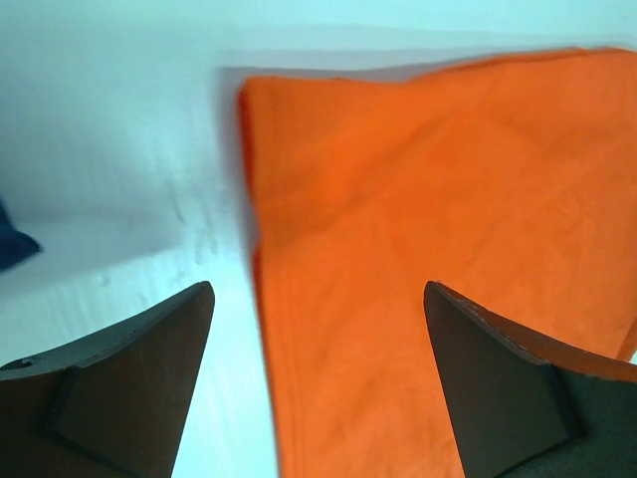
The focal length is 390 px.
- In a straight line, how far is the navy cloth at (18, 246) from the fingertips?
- about 100 millimetres
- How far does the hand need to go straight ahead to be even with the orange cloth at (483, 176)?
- about 112 millimetres
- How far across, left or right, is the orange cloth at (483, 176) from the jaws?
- 106 millimetres to the right
